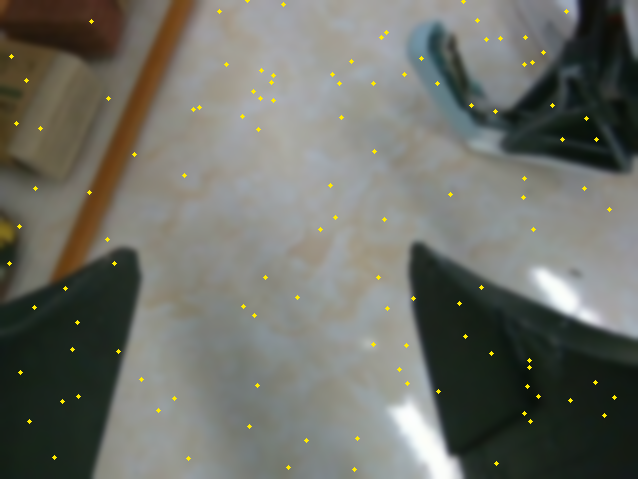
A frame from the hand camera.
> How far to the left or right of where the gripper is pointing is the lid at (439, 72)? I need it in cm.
Right: 10.6 cm.
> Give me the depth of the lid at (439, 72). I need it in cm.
Roughly 29.4 cm.
